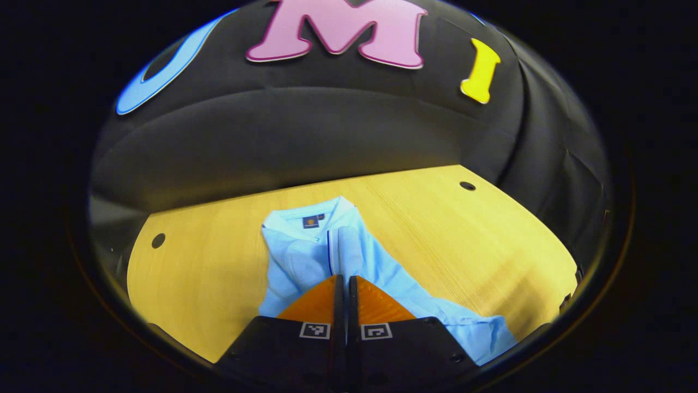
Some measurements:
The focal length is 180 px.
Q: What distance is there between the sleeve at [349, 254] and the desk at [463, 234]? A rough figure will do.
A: approx 24 cm
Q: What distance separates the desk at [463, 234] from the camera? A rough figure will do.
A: 27 cm or so.
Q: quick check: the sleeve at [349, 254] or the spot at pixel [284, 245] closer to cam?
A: That's the sleeve at [349, 254].
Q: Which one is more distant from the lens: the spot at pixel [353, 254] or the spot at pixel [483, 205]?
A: The spot at pixel [483, 205] is further away.
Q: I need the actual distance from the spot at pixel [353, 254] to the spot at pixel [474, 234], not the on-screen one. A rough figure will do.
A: Looks like 26 cm.
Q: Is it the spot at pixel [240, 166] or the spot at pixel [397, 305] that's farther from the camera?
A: The more distant is the spot at pixel [240, 166].
